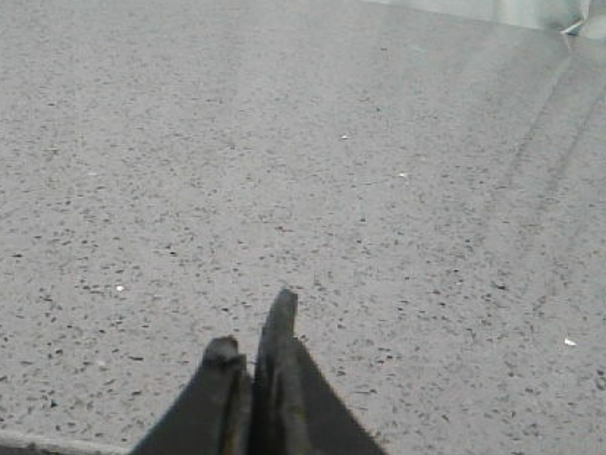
how far between the point at (451, 430) and the point at (493, 229)
(in cm) Digits only.
14.2
Say the depth of the point at (493, 229). (in cm) Digits only.
33.6
For this image, determine the depth of the point at (157, 282). (in cm) Digits only.
25.1
Would you say the point at (455, 188) sits under 22 centimeters away from the camera? Return a boolean.
False
Say how far the point at (157, 282) is from the point at (455, 188). (in cm) Digits only.
18.0
Q: distance between the point at (536, 156) and the point at (181, 272) in cm? Digits only.
25.7
